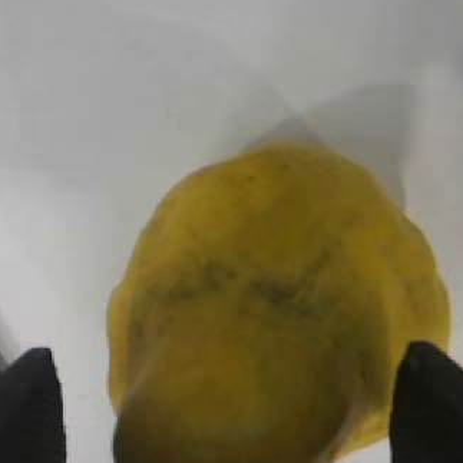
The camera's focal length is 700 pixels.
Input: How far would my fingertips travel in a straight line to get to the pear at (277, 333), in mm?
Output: 14 mm
